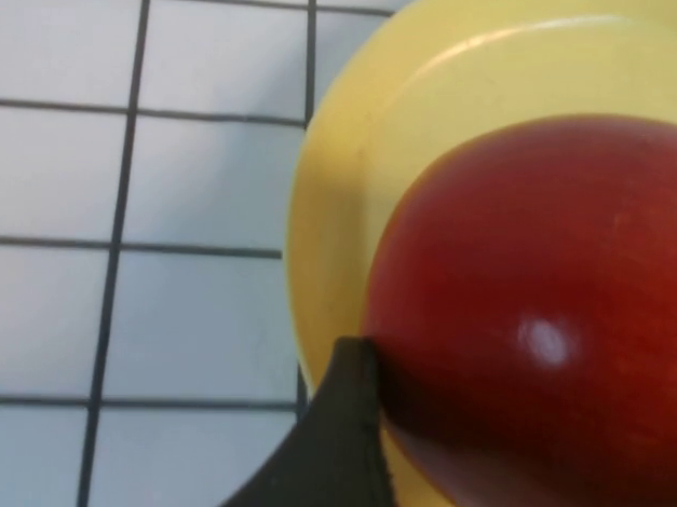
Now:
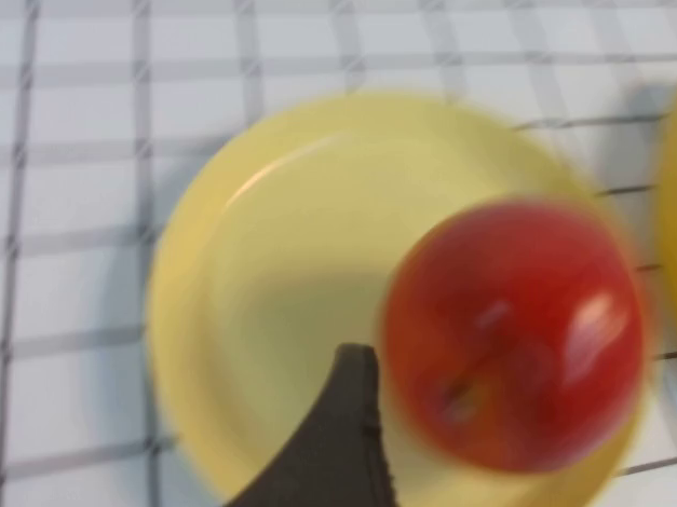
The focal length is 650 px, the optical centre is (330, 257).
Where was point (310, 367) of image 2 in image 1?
hidden
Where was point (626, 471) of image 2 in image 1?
out of view
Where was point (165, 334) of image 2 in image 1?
[322, 254]
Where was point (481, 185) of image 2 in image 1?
out of view
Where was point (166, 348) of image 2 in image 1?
[322, 276]
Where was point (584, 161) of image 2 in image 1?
out of view
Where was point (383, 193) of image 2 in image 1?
[652, 97]
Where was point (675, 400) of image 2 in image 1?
out of view
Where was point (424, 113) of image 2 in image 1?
out of view
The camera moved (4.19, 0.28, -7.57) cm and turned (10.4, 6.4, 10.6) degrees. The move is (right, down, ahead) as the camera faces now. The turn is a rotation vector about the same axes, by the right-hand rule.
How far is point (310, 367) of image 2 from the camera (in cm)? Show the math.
Same point in image 1: hidden, so can't triangulate
Depth by eye ≈ 24.4 cm
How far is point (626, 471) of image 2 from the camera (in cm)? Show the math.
Same point in image 1: out of view, so can't triangulate
Depth by eye ≈ 23.7 cm
